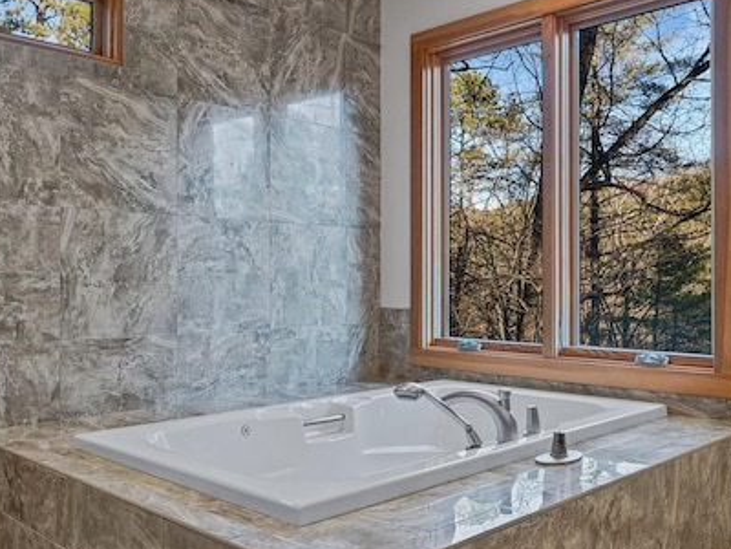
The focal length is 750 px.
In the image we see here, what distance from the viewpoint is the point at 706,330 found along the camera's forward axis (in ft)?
9.08

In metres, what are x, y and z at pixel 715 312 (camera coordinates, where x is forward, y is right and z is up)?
(2.68, 1.24, -0.13)

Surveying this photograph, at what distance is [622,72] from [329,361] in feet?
5.91

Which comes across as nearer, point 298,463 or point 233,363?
point 298,463

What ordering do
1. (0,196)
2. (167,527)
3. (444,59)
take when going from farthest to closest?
(444,59)
(0,196)
(167,527)

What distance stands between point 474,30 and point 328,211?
1.06 metres

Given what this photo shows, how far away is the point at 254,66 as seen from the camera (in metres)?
3.27

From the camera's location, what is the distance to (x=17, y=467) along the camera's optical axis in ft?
7.00

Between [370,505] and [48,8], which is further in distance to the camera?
[48,8]

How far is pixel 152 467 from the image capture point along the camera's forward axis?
1.88 m

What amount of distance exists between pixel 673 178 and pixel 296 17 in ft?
5.86

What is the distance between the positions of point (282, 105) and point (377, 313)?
3.76 ft

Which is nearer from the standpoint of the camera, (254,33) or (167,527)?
(167,527)

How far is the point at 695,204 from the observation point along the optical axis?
9.25 ft

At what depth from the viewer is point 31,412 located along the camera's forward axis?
2.58m

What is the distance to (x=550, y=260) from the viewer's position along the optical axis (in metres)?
3.16

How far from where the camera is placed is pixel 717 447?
2323mm

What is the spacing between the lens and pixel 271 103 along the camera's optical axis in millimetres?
3338

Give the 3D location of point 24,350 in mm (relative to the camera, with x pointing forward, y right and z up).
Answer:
(2563, -1161, -258)

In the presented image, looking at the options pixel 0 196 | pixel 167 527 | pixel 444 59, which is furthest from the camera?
pixel 444 59

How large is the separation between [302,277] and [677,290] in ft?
5.21

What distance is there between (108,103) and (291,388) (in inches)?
56.3

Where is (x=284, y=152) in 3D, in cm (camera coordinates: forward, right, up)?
(339, -37, 55)
